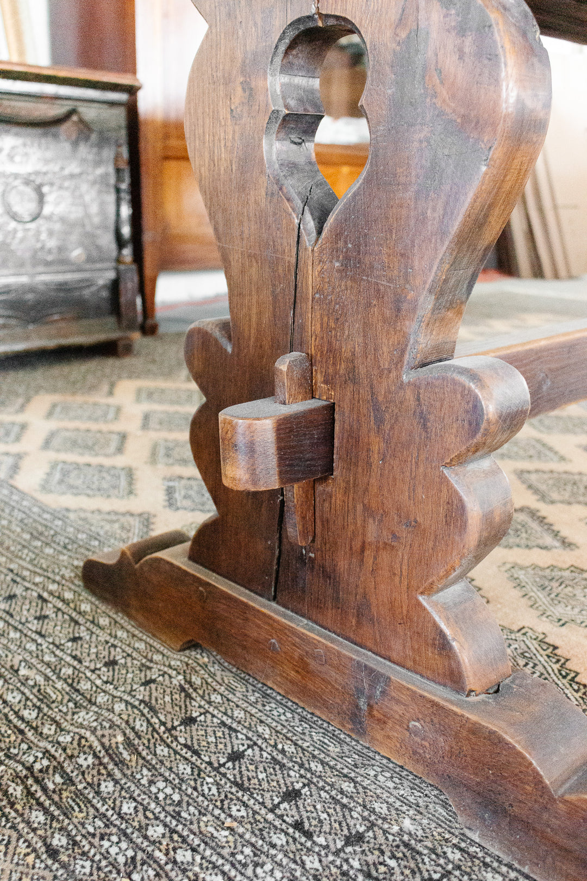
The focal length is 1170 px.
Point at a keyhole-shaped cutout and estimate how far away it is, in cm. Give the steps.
Location: (301, 117)
Edge pixels: (306, 17), (308, 242)
Size in the image = √((308 - 306)² + (242 - 17)²) = 225 px
Actual size ≈ 20.0 cm
Depth = focal length × actual size / size in the image = 1170 × 20.0 / 225 = 104.0 cm
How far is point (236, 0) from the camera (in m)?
1.046
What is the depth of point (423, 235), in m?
0.940
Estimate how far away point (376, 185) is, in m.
0.963
